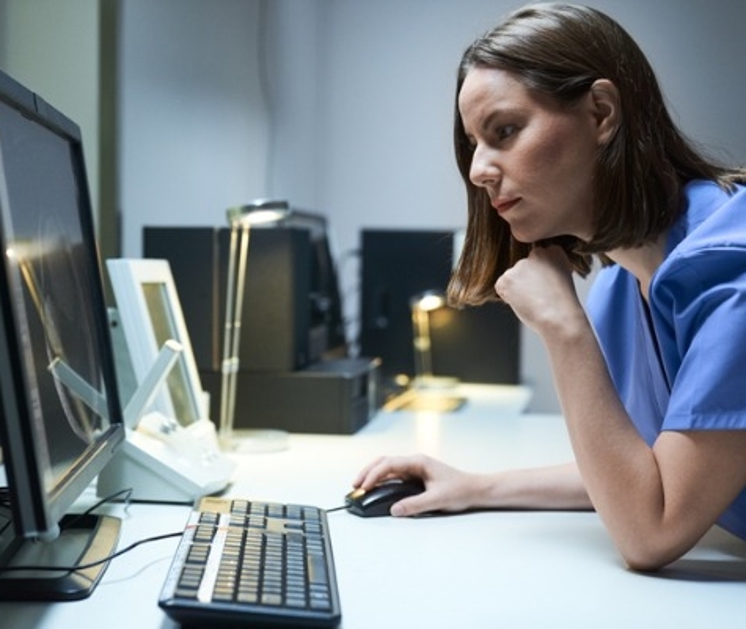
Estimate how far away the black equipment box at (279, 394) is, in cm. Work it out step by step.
Opposite edges: (203, 389), (378, 389)
Actual span ≈ 33.8 cm
Apparent span = 378 − 203 = 175 px
Focal length ≈ 1030 px
Depth = focal length × actual span / apparent span = 1030 × 33.8 / 175 = 198.9 cm
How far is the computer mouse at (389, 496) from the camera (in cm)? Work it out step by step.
Opposite edges: (345, 509), (424, 485)
Actual span ≈ 10.2 cm
Apparent span = √((424 − 345)² + (509 − 485)²) = 83 px
Depth = focal length × actual span / apparent span = 1030 × 10.2 / 83 = 126.6 cm
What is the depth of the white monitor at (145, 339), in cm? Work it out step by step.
Opposite edges: (135, 258), (181, 426)
Actual span ≈ 26.5 cm
Apparent span = √((181 − 135)² + (426 − 258)²) = 174 px
Depth = focal length × actual span / apparent span = 1030 × 26.5 / 174 = 156.9 cm
